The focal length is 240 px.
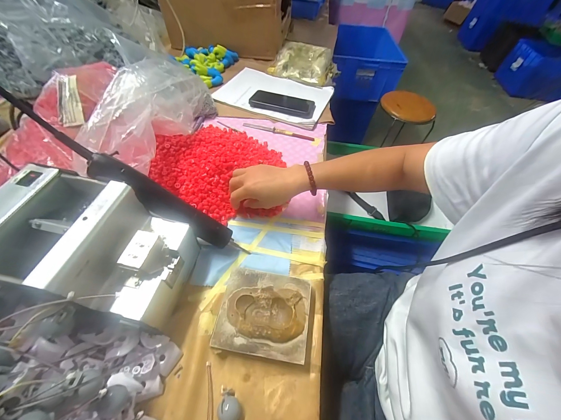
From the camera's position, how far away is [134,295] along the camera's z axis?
0.26 meters

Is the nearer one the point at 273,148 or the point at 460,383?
the point at 460,383

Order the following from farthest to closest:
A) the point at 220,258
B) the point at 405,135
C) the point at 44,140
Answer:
1. the point at 405,135
2. the point at 44,140
3. the point at 220,258

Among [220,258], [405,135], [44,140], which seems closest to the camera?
[220,258]

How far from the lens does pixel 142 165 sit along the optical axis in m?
0.36

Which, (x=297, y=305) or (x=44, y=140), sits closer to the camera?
(x=297, y=305)

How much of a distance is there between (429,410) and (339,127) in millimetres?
1614

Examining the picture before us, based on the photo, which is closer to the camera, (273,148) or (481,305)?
(481,305)

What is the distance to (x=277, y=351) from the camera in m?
0.28

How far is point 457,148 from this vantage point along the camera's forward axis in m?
0.29

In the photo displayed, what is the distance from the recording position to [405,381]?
29.6 cm

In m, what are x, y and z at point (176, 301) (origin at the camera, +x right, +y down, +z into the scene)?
(-0.142, 0.125, 0.323)

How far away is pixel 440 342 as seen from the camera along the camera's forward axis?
0.24m

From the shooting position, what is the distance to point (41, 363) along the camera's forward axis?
23.1 cm

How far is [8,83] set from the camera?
0.64 m

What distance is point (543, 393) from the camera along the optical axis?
0.550 ft

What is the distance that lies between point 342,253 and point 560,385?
649mm

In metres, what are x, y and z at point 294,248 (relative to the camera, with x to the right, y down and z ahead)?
(0.024, 0.063, 0.389)

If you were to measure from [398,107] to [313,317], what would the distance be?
4.510 ft

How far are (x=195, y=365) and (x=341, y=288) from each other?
243mm

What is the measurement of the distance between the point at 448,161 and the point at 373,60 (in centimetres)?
141.4

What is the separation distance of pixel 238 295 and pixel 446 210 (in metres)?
0.30

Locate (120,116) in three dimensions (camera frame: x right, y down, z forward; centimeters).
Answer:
(-25.3, -14.8, 37.3)
